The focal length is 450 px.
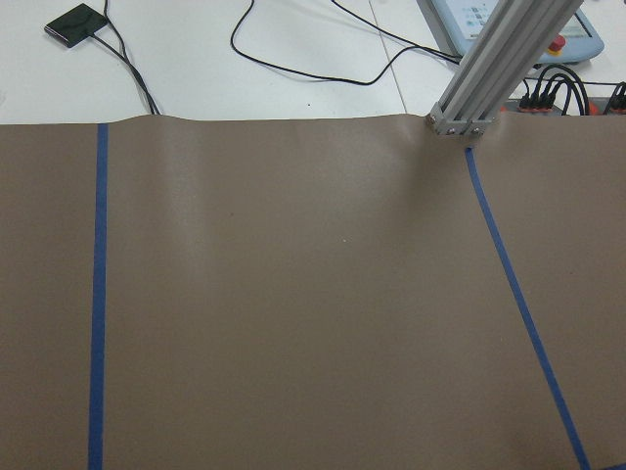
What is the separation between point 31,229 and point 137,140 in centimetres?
13.0

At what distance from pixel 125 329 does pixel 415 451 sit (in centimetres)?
26.4

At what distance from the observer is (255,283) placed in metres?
0.42

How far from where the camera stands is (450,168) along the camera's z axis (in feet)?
1.71

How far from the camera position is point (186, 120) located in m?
0.48

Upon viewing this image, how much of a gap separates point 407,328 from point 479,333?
0.240 feet

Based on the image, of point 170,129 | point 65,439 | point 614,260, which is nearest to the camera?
point 65,439

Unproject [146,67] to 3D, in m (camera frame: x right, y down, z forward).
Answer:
(-0.236, -0.240, 0.642)

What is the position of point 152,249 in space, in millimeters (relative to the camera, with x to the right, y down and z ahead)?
(-148, 11, 416)

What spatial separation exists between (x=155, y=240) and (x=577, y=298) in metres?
0.43

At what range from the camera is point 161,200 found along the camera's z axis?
1.439ft

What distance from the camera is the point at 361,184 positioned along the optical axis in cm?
48.9

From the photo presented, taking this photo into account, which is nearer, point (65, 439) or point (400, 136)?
point (65, 439)

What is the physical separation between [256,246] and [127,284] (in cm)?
11.9

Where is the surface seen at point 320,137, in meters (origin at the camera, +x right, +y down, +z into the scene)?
(0.008, -0.111, 0.506)

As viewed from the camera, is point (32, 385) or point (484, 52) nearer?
point (32, 385)

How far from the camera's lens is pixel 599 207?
538 millimetres

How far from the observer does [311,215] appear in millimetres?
461

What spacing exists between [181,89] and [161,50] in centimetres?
7.9

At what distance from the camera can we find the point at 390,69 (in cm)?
72.9

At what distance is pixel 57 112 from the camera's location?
0.58 metres

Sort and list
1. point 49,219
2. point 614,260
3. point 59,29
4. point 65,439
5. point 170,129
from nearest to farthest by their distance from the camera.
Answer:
point 65,439, point 49,219, point 170,129, point 614,260, point 59,29
